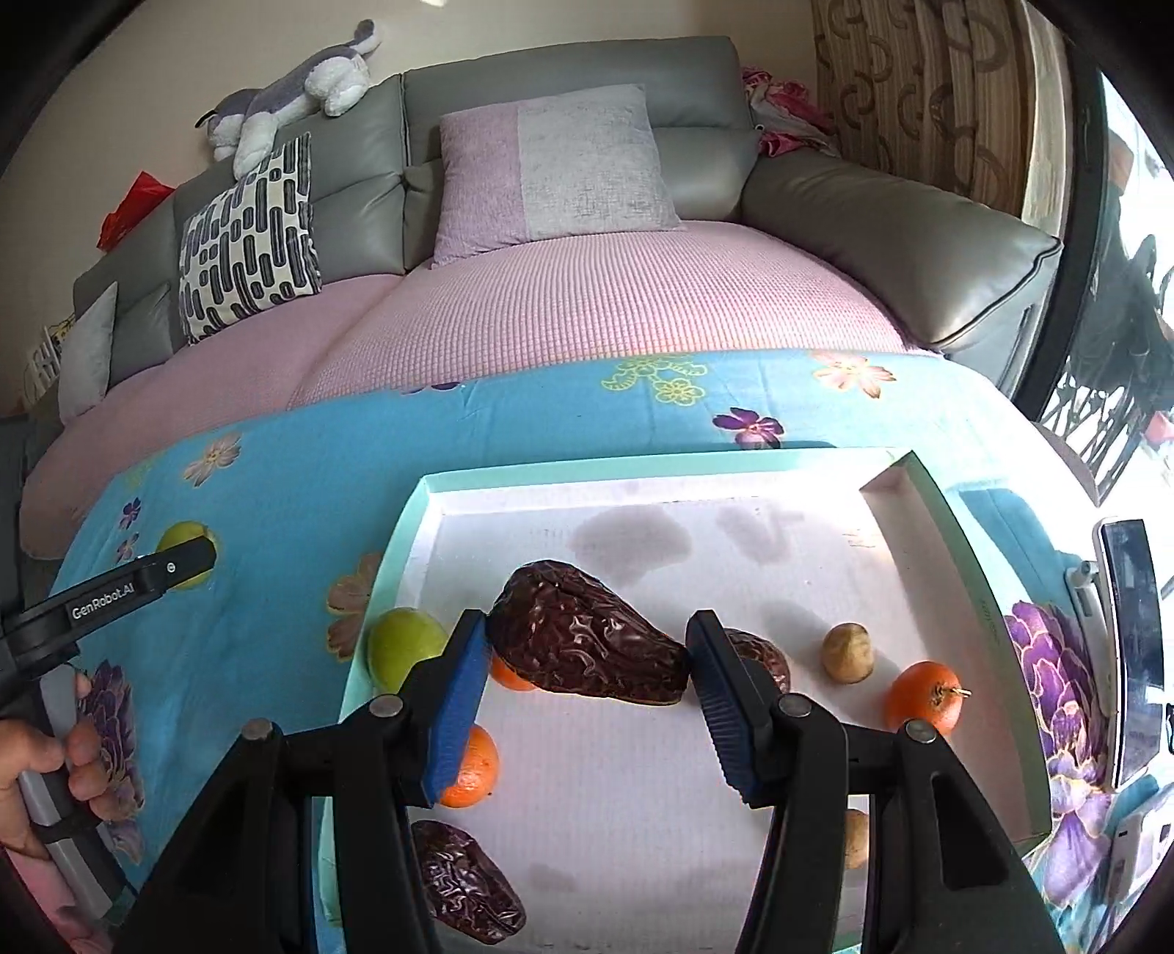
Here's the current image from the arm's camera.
**When pixel columns are numbered from the right, which object has the smaller column index, the orange near <475, 783> or the small tan fruit near <845, 654>?
Options: the small tan fruit | the orange**
the small tan fruit

**If you flipped this picture across its vertical axis, on which side of the small tan fruit near <845, 654> would the orange near <475, 783> be: left or right?
Options: left | right**
right

